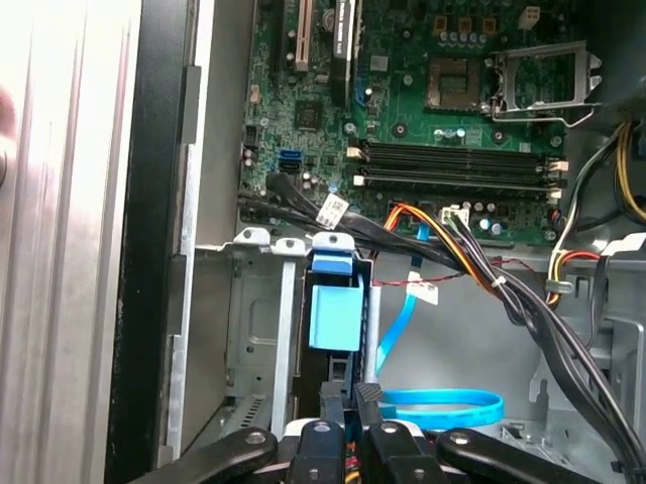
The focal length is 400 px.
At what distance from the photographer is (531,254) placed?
30.6cm

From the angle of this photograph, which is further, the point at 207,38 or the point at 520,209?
the point at 520,209

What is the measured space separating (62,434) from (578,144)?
481mm

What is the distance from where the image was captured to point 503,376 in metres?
0.32

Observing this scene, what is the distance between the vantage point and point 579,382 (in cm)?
19.7

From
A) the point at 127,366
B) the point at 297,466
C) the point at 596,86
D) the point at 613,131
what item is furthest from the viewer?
the point at 613,131

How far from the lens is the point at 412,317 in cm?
32.2

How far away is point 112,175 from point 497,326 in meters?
0.34

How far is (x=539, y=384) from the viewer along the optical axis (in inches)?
10.15

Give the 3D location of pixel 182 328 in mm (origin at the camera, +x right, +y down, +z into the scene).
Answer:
(-55, 32, 159)

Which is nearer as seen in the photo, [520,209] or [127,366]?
[127,366]

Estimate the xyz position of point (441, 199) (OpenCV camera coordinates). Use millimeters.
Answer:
(89, -35, 294)

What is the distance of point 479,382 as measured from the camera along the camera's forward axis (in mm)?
319

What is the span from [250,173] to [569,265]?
23.8 centimetres

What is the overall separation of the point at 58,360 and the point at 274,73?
297 mm

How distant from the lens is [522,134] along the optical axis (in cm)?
30.2

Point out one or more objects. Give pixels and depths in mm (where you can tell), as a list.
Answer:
- blue data cable (444, 406)
- motherboard (454, 111): 305 mm
- drive cage (257, 333): 323 mm
- disk (334, 318): 166 mm

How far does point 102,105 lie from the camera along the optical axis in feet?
1.11
